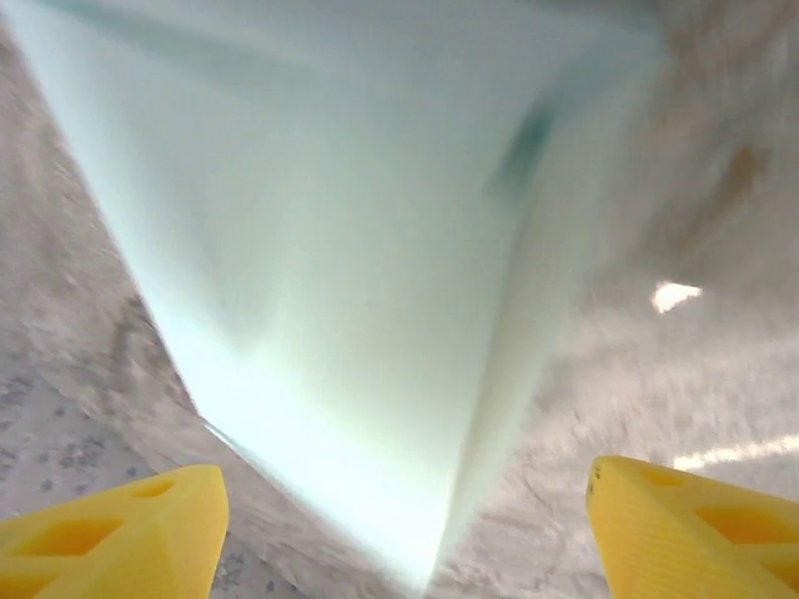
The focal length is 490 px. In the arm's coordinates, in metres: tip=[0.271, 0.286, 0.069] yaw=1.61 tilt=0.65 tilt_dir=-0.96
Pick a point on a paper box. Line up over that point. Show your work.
Paper box: pixel (338, 250)
Spot straight below the gripper: (507, 326)
Offset right in the picture ≈ -0.047 m
Offset up in the picture ≈ 0.009 m
Picture right, in the arm's axes = (cos(yaw), sin(yaw)) = (cos(1.61), sin(1.61)) = (-0.039, 0.999)
Picture up, in the arm's axes = (-sin(yaw), cos(yaw)) = (-0.999, -0.039)
Move = offset right × picture right + offset up × picture up = -0.047 × (-0.039, 0.999) + 0.009 × (-0.999, -0.039) = (-0.007, -0.047) m
Goal = tip + move = (0.271, 0.286) + (-0.007, -0.047) = (0.264, 0.239) m
Distance to move = √((-0.007)² + (-0.047)²) = 0.048 m
Lined up before the move (within 0.02 m)? 0.048 ≥ 0.02, so no
